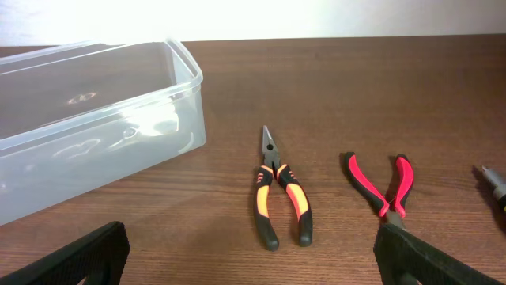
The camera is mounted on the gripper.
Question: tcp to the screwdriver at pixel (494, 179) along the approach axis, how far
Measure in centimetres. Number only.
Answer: 15.6

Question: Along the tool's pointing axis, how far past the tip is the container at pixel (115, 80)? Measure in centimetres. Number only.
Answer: 31.7

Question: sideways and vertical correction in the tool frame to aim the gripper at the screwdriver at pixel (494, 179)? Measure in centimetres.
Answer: right 25.4, then down 7.5

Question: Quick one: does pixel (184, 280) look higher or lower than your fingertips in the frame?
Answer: lower

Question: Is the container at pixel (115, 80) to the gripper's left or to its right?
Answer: left

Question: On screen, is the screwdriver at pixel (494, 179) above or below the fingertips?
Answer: above

